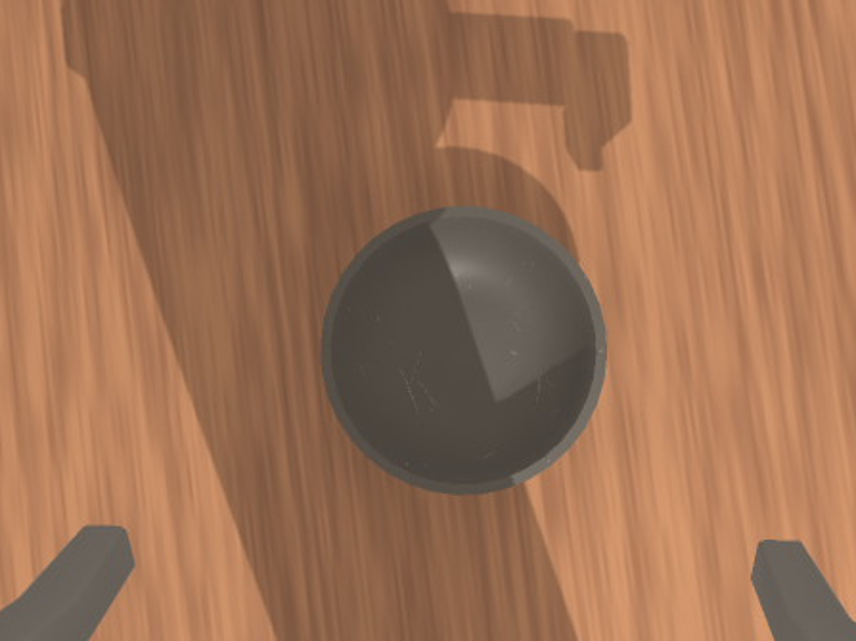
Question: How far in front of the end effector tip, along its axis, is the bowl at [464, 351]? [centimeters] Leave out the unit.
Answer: 10.5

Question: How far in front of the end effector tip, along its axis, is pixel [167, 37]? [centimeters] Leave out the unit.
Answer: 16.1

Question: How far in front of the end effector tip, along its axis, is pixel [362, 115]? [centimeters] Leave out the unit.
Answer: 14.5

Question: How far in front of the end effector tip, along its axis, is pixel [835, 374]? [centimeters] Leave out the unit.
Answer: 9.9

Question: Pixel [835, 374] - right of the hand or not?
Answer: Yes.

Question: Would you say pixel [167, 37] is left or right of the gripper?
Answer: left

